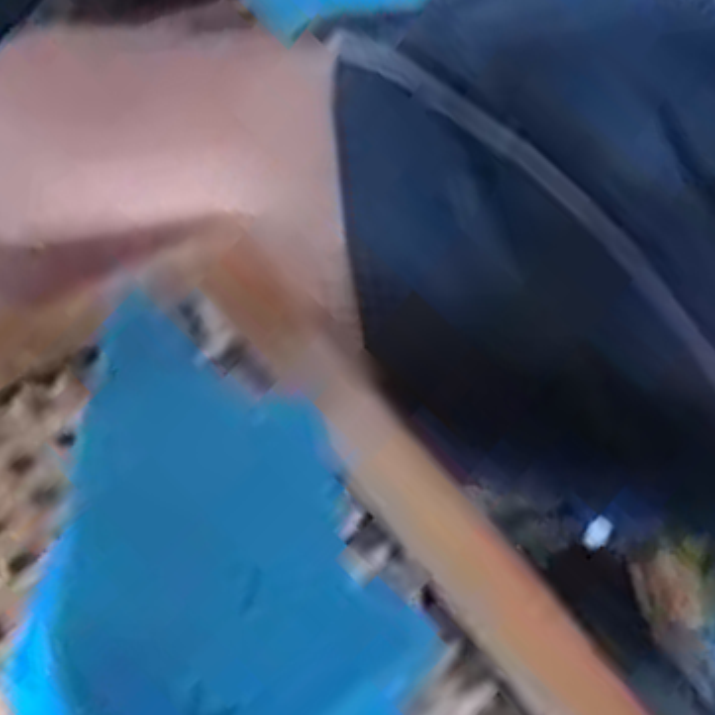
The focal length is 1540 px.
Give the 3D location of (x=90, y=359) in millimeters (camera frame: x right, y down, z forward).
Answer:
(-78, 1, 450)

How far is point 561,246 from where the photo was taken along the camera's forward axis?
531 mm

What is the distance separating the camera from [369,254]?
1.694 ft

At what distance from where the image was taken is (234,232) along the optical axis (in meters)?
0.511

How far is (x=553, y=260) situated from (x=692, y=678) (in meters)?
0.148

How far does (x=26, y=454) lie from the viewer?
434 millimetres

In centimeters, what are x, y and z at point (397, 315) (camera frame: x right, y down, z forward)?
(1.3, -1.4, 52.6)

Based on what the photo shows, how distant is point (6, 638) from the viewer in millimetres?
391

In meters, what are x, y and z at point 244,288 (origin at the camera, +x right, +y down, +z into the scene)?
(-0.036, -0.022, 0.496)

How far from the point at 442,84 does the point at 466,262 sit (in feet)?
0.200

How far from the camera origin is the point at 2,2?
84.5 cm

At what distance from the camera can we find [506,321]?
532 millimetres

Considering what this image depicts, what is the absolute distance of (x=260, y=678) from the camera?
0.334 meters

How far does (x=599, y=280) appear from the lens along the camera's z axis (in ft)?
1.747
